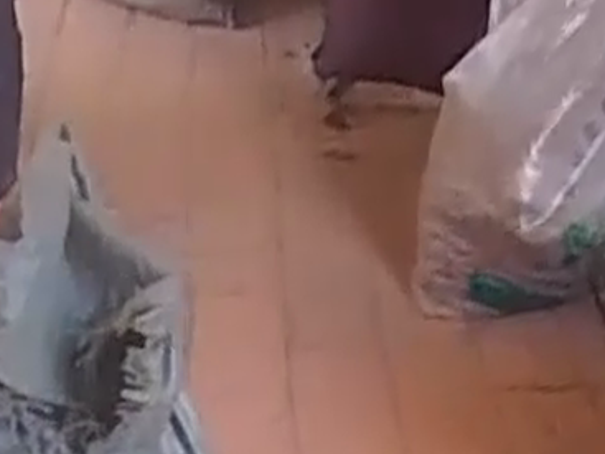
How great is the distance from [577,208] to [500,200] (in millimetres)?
108

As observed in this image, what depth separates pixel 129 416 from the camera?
30.85 inches

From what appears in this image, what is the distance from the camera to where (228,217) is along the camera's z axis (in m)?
1.787

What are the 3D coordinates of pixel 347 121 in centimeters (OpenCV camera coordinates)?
(6.7, -15.8, 199.4)

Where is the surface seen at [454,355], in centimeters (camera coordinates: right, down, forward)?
(18.0, 15.3, 156.0)

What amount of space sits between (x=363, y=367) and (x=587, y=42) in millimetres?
457

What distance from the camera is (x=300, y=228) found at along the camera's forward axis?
180.4 centimetres

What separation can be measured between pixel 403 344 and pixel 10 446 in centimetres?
88.0

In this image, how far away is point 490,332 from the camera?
158.9 cm

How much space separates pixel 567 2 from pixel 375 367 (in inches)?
18.86

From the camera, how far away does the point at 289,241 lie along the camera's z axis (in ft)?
5.821

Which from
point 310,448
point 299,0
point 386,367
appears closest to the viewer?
point 310,448

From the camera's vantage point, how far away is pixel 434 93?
1994 mm

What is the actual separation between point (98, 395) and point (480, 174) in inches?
33.10

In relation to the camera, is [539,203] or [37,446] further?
[539,203]

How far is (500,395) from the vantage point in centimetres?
148.7

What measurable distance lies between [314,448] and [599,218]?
433 mm

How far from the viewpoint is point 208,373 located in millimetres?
1676

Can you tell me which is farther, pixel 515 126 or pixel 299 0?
pixel 299 0

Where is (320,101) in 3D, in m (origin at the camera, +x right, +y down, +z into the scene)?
(0.029, -0.193, 2.058)

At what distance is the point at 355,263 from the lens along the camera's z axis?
1.721m

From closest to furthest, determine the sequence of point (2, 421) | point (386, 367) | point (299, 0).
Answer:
point (2, 421), point (386, 367), point (299, 0)

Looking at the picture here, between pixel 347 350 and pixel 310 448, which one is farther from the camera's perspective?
pixel 347 350
